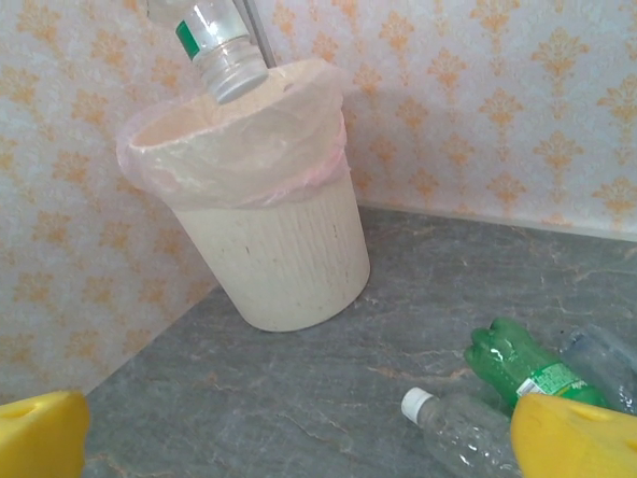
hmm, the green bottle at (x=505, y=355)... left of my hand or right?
Right
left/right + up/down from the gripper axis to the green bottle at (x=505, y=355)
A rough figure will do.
19 cm right, then 18 cm down
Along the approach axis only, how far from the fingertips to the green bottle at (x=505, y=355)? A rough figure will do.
23 cm
